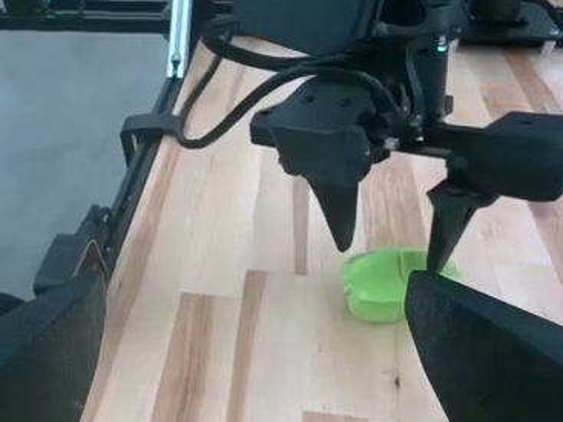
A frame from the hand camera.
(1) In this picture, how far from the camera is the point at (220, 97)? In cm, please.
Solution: 53 cm
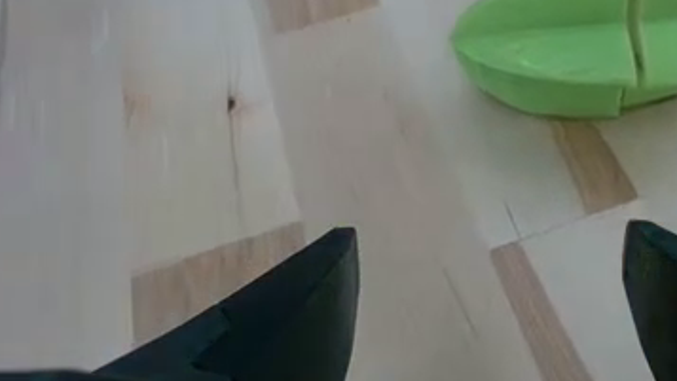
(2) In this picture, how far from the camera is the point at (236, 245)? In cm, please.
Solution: 18 cm
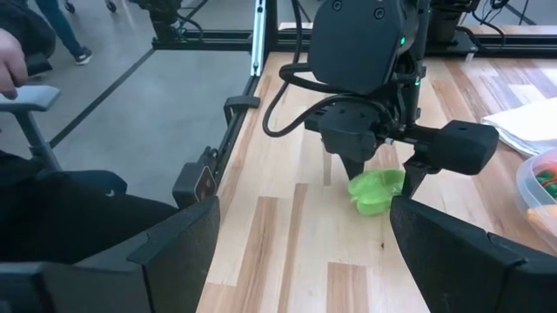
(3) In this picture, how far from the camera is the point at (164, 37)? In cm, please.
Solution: 65 cm
